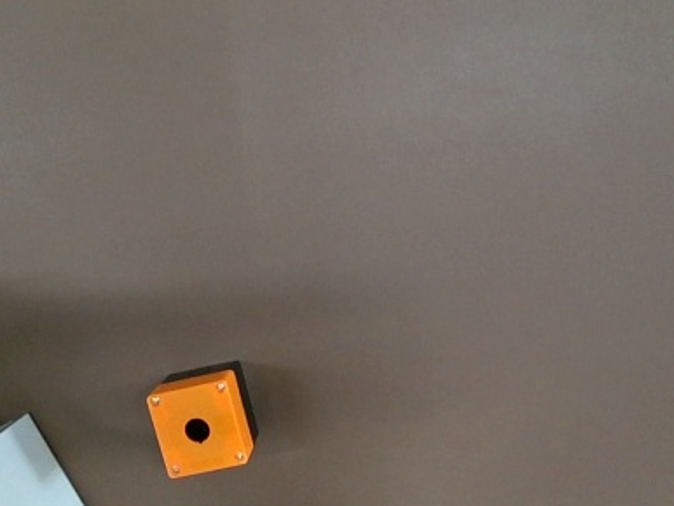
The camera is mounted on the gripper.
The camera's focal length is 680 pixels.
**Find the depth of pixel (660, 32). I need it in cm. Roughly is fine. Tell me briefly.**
From the viewpoint of this photo, pixel (660, 32) is 57 cm away.

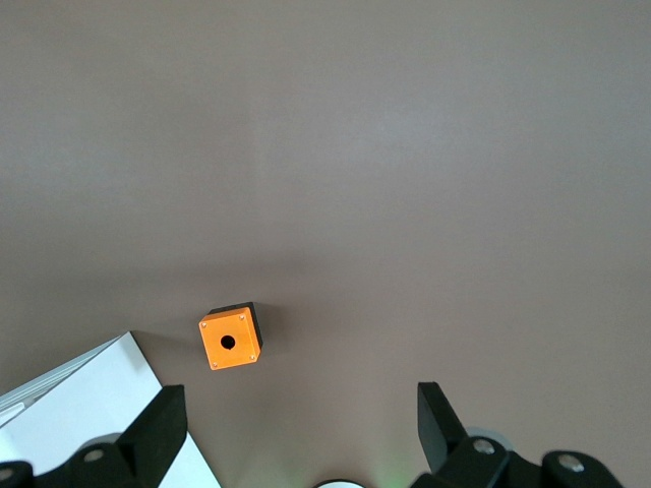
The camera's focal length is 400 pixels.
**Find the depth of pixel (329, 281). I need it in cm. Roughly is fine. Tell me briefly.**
From the viewpoint of this photo, pixel (329, 281) is 64 cm away.

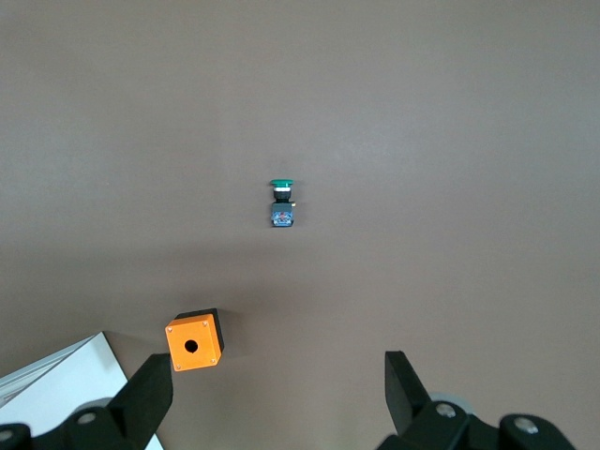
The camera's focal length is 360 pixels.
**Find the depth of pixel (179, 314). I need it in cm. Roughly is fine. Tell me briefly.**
From the viewpoint of this photo, pixel (179, 314) is 65 cm away.

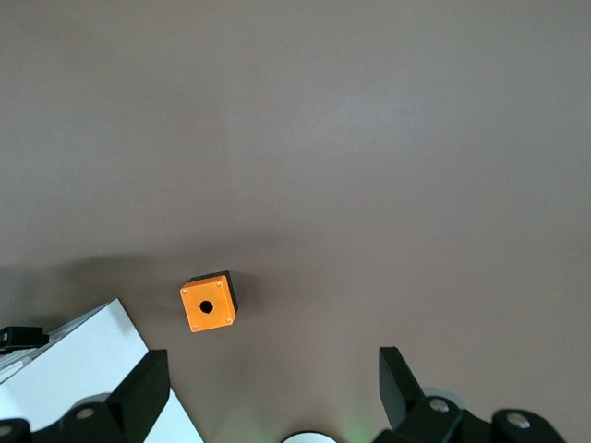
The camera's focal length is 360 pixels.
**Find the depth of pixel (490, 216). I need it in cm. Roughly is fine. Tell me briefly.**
From the viewpoint of this photo, pixel (490, 216) is 62 cm away.

